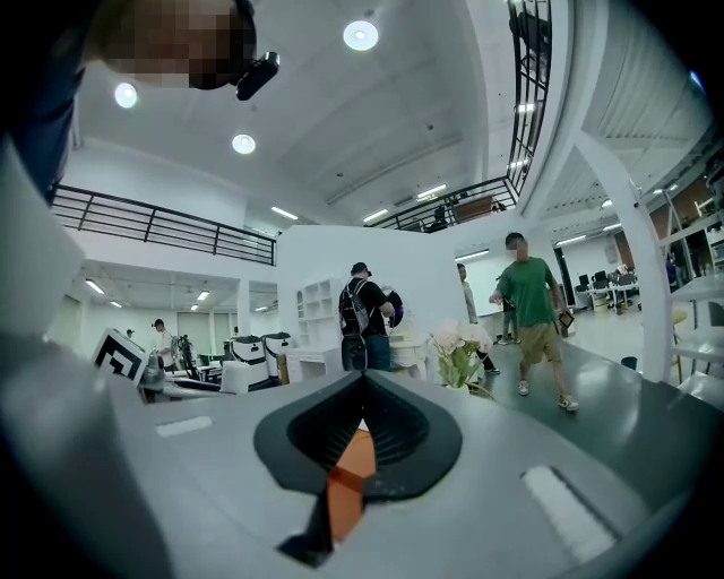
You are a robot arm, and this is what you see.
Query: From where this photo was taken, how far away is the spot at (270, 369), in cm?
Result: Maybe 269.6 cm.
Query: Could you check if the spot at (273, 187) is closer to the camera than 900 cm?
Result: Yes
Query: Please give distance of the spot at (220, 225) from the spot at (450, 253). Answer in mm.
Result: They're about 4540 mm apart.
